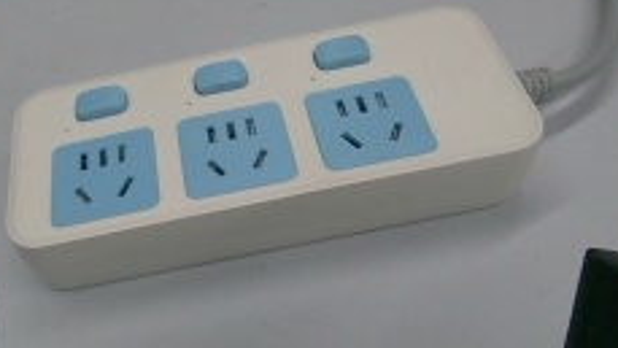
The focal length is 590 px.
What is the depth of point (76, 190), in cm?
18.4
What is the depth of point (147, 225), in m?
0.173
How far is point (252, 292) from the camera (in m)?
0.189
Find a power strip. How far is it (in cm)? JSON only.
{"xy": [303, 138], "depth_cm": 18.2}
